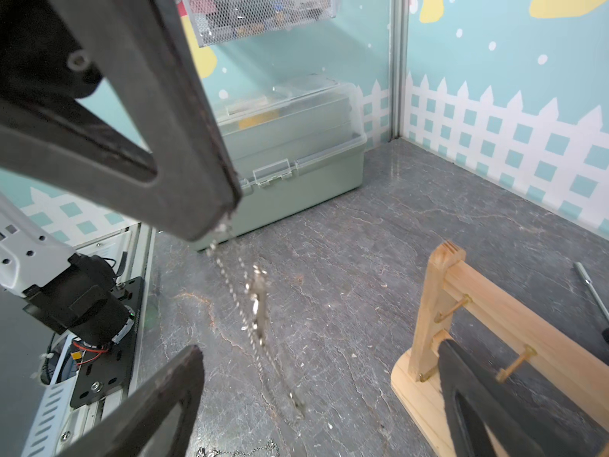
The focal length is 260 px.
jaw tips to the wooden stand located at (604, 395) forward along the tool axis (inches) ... 0.6
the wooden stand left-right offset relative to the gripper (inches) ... right: 5.5
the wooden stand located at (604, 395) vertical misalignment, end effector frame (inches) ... down: 1.5
